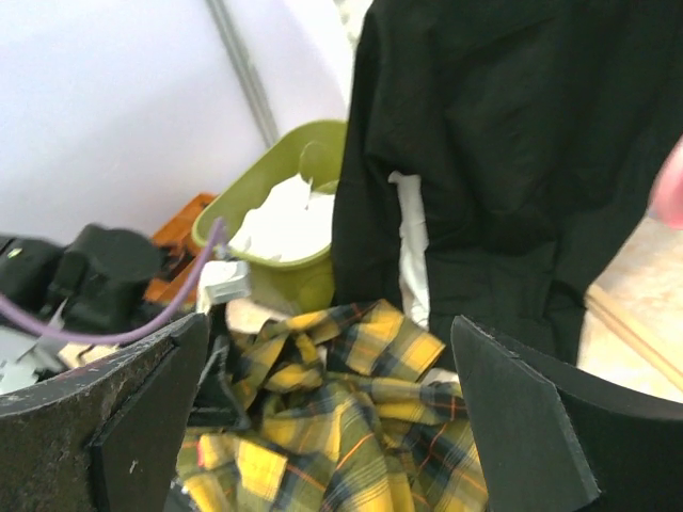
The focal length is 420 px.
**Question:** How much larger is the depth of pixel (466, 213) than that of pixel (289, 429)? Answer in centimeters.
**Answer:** About 7.8 centimeters

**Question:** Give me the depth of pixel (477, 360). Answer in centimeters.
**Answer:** About 12.3 centimeters

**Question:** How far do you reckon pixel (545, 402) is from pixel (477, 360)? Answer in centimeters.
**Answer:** About 3.9 centimeters

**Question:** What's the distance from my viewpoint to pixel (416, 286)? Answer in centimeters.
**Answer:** About 64.9 centimeters

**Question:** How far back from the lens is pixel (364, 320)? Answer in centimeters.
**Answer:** About 61.6 centimeters

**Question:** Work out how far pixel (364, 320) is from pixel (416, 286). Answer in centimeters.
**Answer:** About 10.1 centimeters

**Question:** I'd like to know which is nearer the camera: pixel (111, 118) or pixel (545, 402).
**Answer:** Pixel (545, 402)

